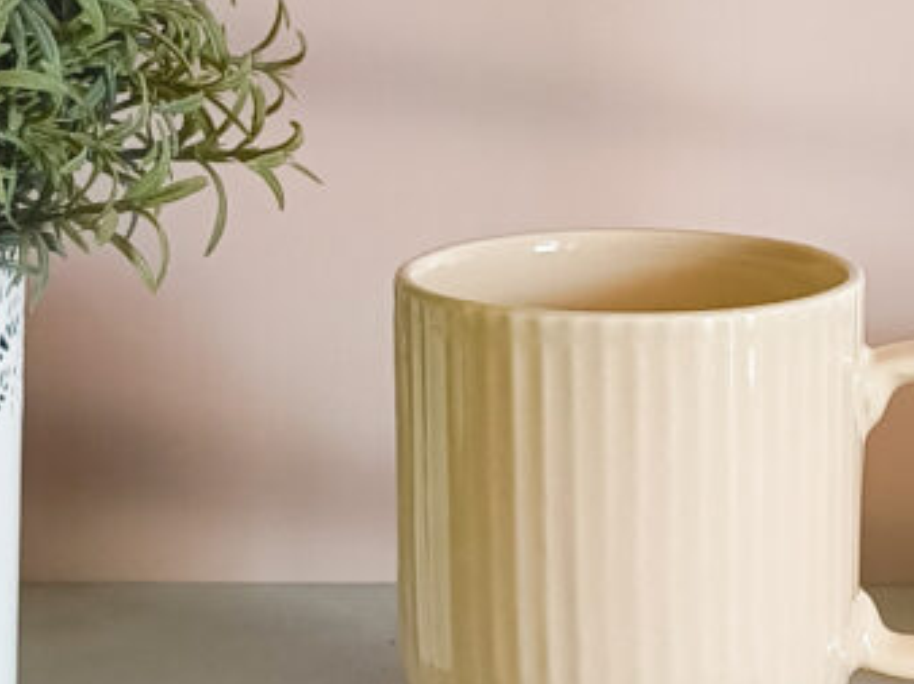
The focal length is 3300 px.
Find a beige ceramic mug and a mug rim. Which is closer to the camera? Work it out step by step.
Beige ceramic mug: at (661, 504), depth ~ 58.0 cm
Mug rim: at (634, 233), depth ~ 65.6 cm
Comparison: 58.0 < 65.6
Answer: beige ceramic mug
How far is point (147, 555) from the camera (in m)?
0.754
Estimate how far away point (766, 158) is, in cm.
74.5
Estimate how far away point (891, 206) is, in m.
0.747
